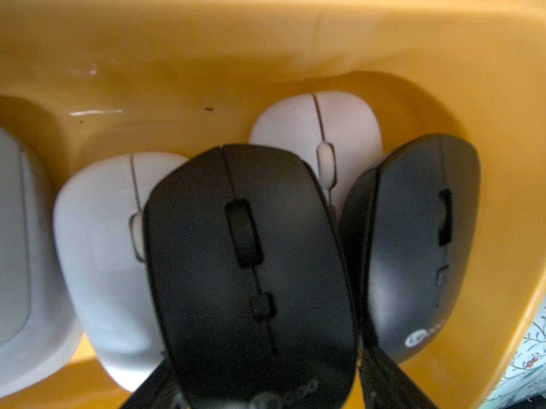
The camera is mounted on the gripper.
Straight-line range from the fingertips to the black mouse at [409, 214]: 0.07 m.
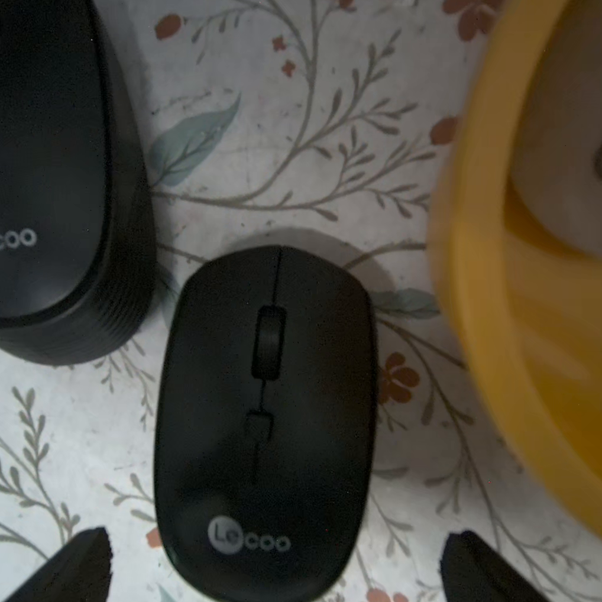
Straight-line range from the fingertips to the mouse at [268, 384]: 0.04 m.
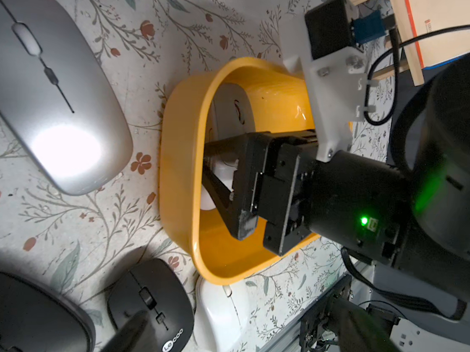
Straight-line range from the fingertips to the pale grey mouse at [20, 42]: 0.16 m.
